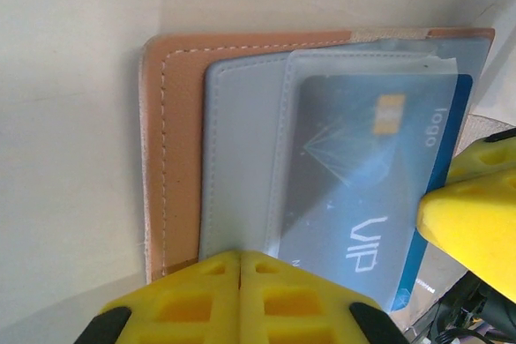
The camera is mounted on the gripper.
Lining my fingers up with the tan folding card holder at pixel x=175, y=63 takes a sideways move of 1.2 cm left.
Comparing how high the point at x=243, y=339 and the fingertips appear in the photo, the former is lower.
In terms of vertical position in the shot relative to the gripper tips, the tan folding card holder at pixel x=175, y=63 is further up.
